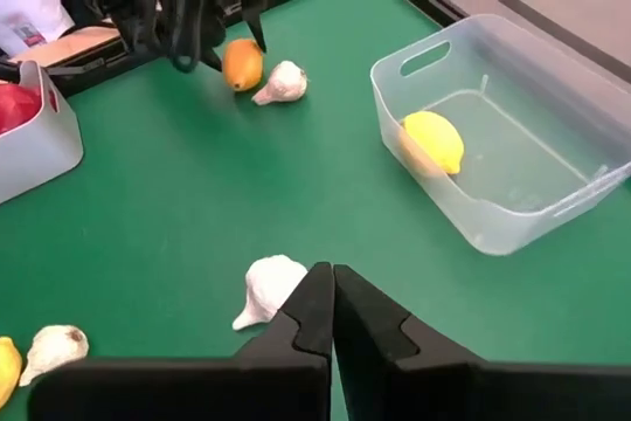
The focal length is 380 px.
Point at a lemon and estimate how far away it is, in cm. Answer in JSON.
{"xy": [431, 132], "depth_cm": 33.7}
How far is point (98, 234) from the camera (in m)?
0.404
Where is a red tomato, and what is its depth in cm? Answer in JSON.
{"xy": [8, 104], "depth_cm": 39.8}
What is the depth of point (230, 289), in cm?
34.2
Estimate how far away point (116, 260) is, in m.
0.382
